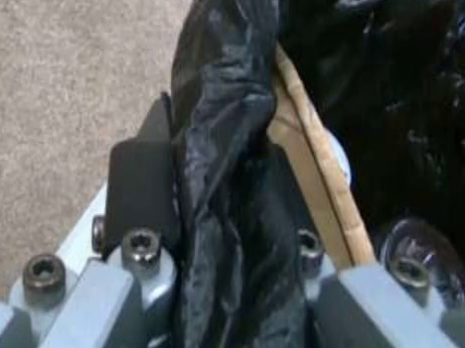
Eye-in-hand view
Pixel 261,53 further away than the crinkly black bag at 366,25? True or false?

false

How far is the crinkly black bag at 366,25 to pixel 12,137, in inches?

12.5 inches

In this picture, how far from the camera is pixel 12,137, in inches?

15.4 inches

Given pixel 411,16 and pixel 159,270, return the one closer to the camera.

pixel 159,270

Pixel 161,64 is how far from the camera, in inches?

21.5 inches

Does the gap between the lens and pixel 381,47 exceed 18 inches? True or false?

false

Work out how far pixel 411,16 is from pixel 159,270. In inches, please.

5.2 inches

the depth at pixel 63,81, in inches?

17.4 inches

